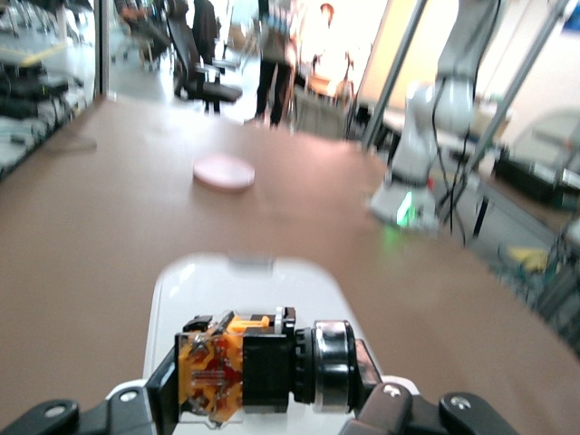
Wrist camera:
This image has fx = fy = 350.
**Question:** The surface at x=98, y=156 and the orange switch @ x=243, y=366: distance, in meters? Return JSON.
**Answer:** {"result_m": 1.003}

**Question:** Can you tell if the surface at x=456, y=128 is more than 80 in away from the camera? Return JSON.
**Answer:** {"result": false}

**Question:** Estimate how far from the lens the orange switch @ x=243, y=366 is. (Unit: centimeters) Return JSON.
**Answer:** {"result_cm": 13.4}

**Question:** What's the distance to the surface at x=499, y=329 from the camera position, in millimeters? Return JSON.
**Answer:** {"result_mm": 754}

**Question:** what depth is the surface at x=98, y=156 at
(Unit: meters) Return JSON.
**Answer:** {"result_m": 0.961}

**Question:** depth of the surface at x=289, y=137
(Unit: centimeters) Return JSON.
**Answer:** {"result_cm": 158.3}

